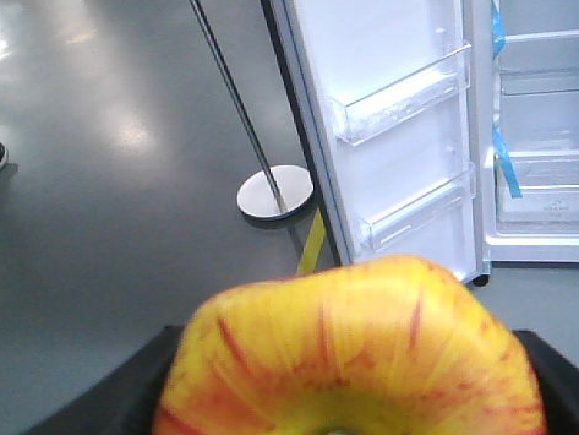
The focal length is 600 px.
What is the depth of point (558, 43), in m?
1.667
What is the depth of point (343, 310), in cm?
8.9
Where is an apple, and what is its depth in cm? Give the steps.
Pixel: (347, 412)
Edge pixels: (162, 395), (539, 395)
Size in pixels = 539 - 162 = 377 px
Physical size: about 5.8 cm
Depth = focal length * physical size / size in pixels = 600 * 5.8 / 377 = 9.2 cm
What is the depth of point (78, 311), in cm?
186.0
